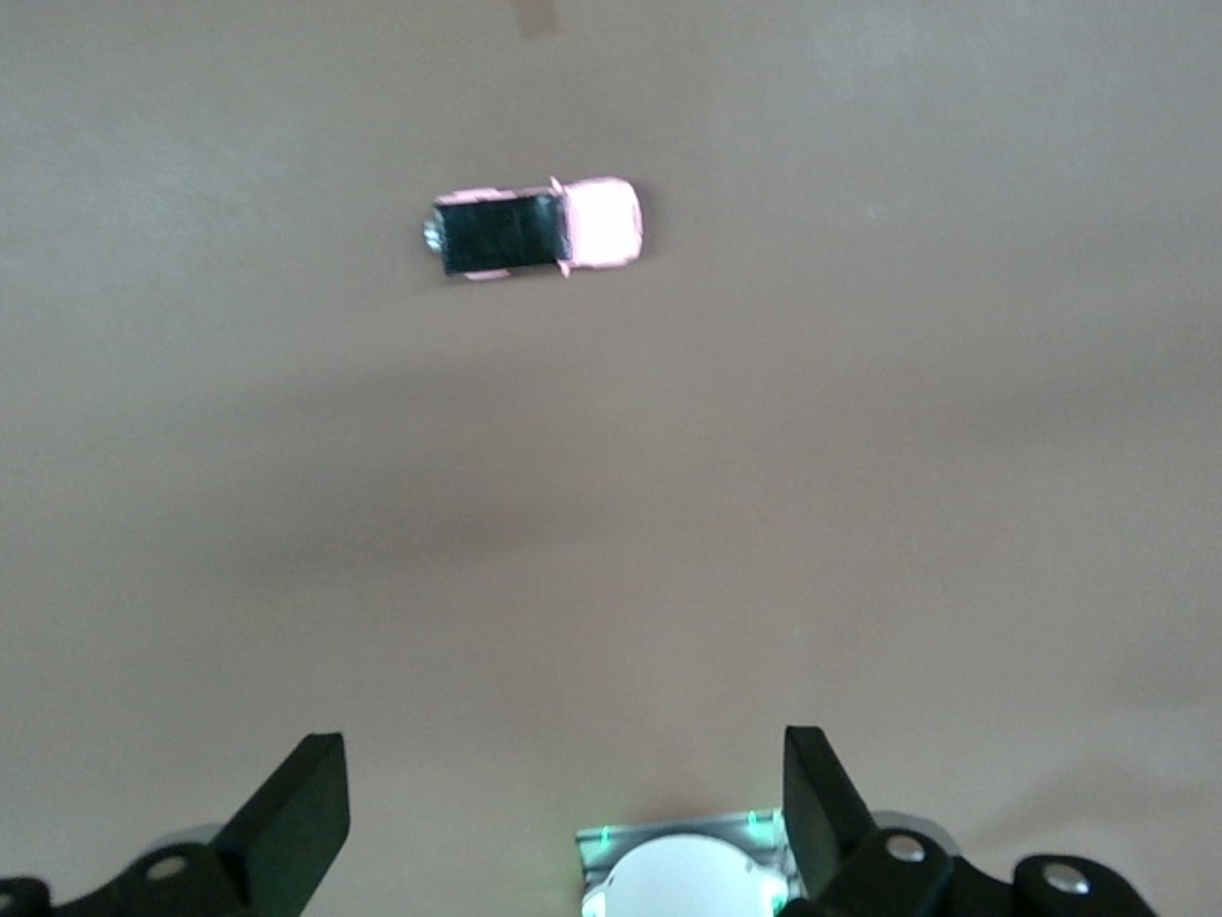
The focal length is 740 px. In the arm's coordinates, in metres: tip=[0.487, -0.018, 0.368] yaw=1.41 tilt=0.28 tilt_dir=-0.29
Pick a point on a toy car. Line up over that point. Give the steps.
Toy car: at (531, 228)
Where the gripper would land: (619, 364)
Offset right in the picture ≈ -0.051 m
Offset up in the picture ≈ 0.094 m
Picture right, in the arm's axes = (cos(yaw), sin(yaw)) = (cos(1.41), sin(1.41)) = (0.160, 0.987)
Picture up, in the arm's axes = (-sin(yaw), cos(yaw)) = (-0.987, 0.160)
Move = offset right × picture right + offset up × picture up = -0.051 × (0.160, 0.987) + 0.094 × (-0.987, 0.160) = (-0.101, -0.035) m
Target = tip + move = (0.487, -0.018) + (-0.101, -0.035) = (0.386, -0.053) m
Distance to move = √((-0.101)² + (-0.035)²) = 0.107 m
Lined up already (within 0.02 m)? 0.107 ≥ 0.02, so no
